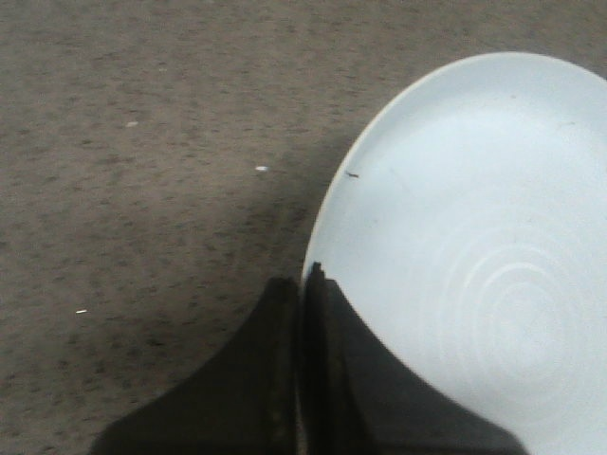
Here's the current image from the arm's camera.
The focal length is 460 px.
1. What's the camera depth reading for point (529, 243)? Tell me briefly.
By my estimate, point (529, 243) is 0.180m from the camera.
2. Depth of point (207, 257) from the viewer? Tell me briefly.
The distance between the lens and point (207, 257) is 0.224m.
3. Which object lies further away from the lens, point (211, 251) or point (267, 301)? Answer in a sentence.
Between point (211, 251) and point (267, 301), the greater distance from the camera belongs to point (211, 251).
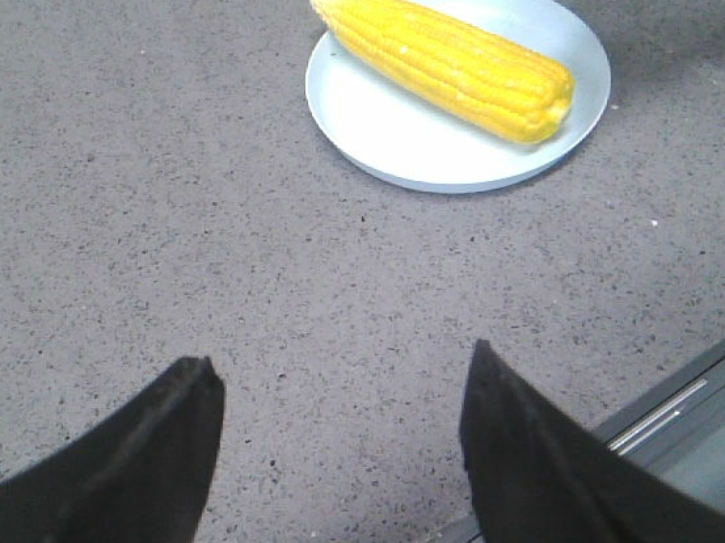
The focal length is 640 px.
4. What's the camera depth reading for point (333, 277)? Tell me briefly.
By my estimate, point (333, 277) is 0.343m from the camera.
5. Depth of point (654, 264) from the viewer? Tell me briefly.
The distance between the lens and point (654, 264) is 0.335m.
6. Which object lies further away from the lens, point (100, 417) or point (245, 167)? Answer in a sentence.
Between point (100, 417) and point (245, 167), the greater distance from the camera belongs to point (245, 167).
